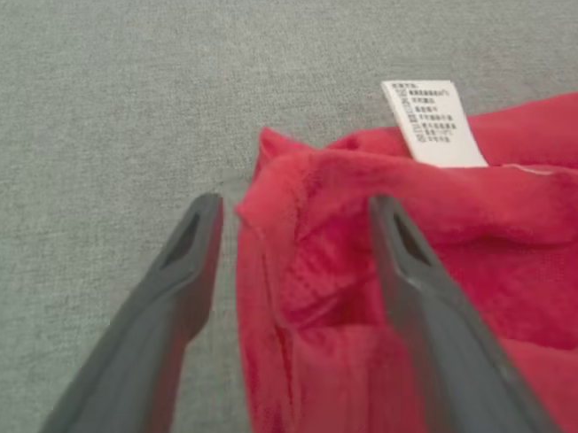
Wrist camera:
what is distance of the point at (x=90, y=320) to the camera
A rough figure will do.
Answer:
12 centimeters
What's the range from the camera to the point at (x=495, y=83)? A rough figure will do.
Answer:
19 centimeters
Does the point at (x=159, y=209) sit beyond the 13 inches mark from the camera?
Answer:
nope
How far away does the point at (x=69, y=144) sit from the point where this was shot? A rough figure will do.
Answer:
16 centimeters
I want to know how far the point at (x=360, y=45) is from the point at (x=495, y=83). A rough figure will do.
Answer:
6 centimeters
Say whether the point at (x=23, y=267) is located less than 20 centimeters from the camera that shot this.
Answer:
yep
